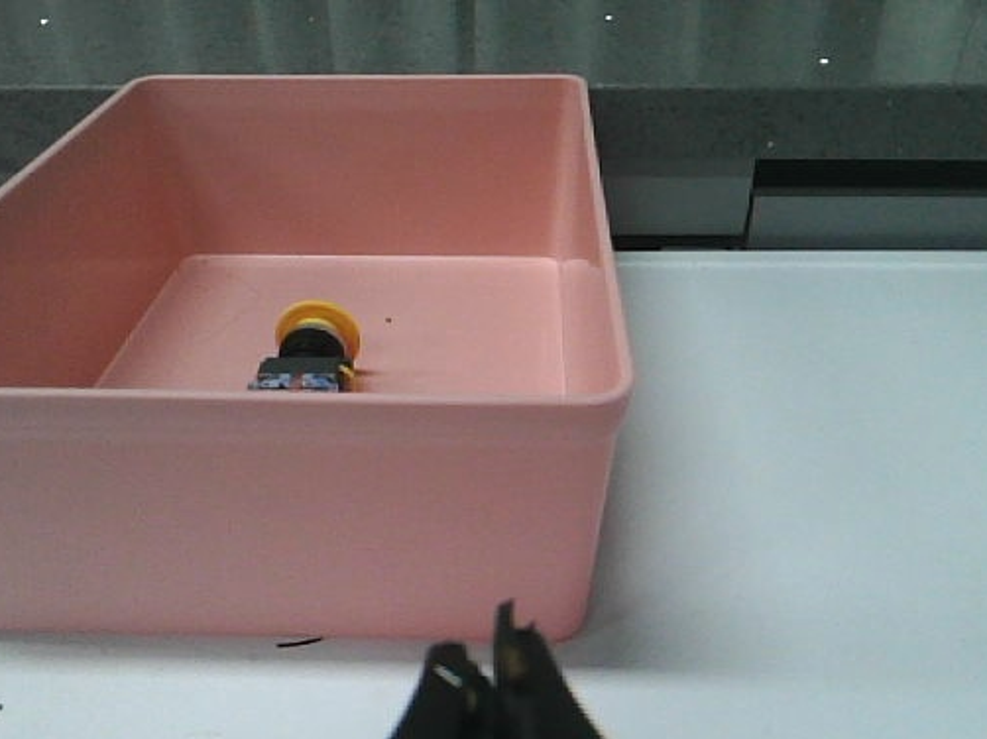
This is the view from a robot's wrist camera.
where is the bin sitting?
The bin is on the white tabletop.

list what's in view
pink bin, yellow push button, white table, dark gripper tips

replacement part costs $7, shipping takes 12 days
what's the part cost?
$7

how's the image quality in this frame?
It's a bit soft and grainy, with the gripper tips blurry up close.

From the tips of the fingers, how far is it to the pink bin at pixel (244, 482)?
Approx. 176 millimetres.

Which way must you shift to be aligned with the button at pixel (311, 348): left or right?
Left.

